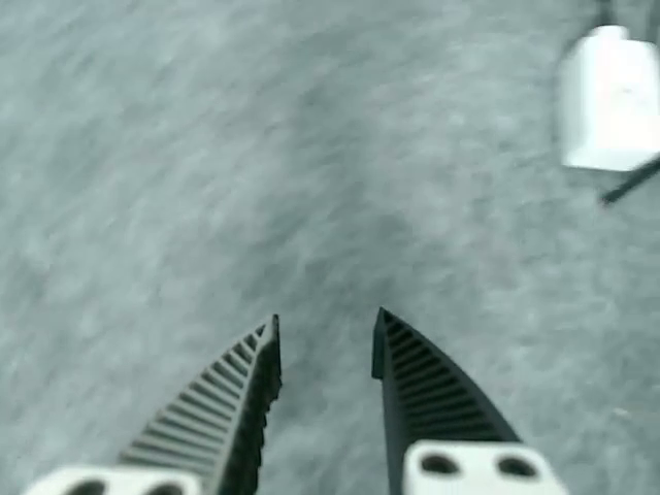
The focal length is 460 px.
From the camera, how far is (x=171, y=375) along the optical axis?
16.6 cm

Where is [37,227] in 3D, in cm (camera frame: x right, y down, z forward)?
(-10.5, -0.7, 16.9)

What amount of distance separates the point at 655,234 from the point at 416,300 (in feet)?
0.344

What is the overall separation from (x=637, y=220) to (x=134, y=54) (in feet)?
0.697

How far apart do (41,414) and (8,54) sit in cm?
13.4

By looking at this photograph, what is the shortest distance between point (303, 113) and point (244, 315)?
0.268 feet

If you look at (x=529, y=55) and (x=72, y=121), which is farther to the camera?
(x=529, y=55)

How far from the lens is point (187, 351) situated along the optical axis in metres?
0.167

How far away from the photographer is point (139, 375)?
16.5 cm

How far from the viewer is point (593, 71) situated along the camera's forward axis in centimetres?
17.8

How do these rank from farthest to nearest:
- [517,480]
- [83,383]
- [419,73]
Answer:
1. [419,73]
2. [83,383]
3. [517,480]

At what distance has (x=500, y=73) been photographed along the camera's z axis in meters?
0.196

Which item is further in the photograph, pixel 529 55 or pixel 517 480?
pixel 529 55

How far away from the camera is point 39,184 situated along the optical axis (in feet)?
0.561

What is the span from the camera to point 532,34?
0.200m

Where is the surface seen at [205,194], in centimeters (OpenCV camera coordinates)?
(-4.6, -2.0, 17.7)

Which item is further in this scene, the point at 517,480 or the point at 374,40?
the point at 374,40

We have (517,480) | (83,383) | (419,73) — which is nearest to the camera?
(517,480)

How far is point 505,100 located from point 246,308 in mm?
135

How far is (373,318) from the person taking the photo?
17.6cm

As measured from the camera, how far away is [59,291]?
0.166m

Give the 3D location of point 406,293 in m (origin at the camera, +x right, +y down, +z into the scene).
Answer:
(0.030, 0.018, 0.178)

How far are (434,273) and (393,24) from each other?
10.5 cm
